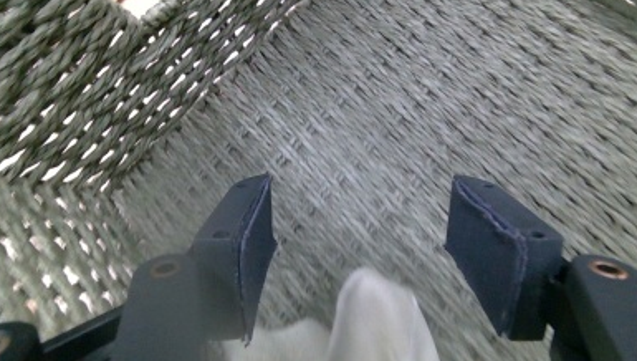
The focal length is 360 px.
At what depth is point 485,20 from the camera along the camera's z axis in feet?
0.577

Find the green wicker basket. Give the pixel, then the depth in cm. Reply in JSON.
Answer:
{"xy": [392, 105], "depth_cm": 17.8}

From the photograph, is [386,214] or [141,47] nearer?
[141,47]

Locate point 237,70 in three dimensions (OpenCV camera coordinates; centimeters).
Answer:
(-4.4, -6.0, 19.6)

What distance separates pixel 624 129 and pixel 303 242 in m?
0.155

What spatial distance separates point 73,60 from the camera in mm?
129

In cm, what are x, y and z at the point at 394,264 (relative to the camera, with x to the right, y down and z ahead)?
(3.6, 3.9, 16.6)

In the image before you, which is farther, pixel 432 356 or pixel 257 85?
pixel 257 85

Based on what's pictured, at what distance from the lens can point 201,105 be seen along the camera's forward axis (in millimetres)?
197

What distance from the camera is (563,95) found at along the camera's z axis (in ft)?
0.537

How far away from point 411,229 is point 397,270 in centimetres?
2.0

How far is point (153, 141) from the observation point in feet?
0.635

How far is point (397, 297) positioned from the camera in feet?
0.470

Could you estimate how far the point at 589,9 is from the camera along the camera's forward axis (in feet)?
0.547

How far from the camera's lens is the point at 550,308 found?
0.069 m

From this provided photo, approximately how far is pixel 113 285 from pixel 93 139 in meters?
0.064

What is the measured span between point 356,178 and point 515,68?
0.305 ft

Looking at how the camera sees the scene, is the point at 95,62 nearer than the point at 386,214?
Yes
